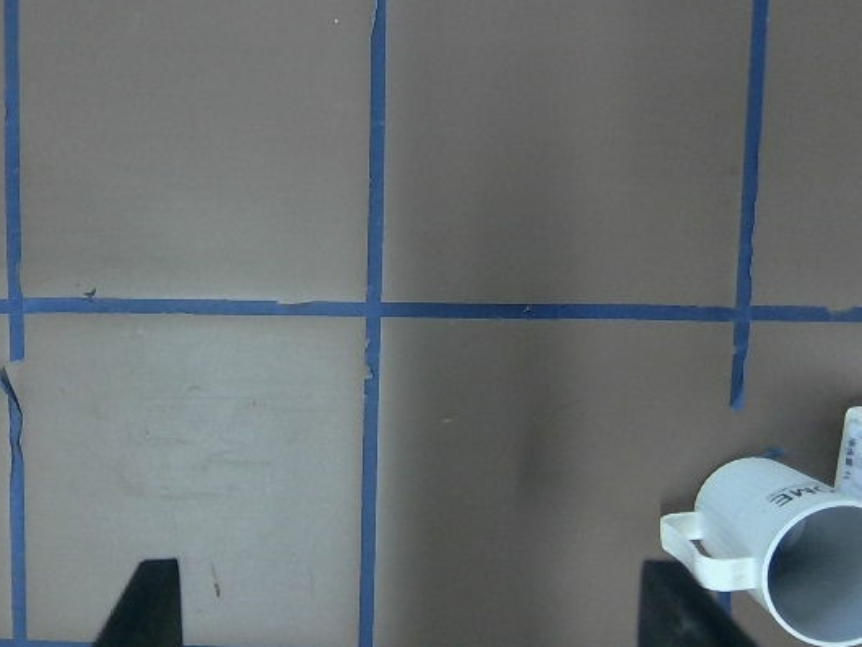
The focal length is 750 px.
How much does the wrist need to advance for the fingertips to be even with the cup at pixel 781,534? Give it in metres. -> Around 0.233 metres forward.
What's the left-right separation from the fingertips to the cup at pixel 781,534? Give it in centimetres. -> 21.7 centimetres to the right, approximately.
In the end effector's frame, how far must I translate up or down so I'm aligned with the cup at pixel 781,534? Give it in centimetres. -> Move 8.9 centimetres down.
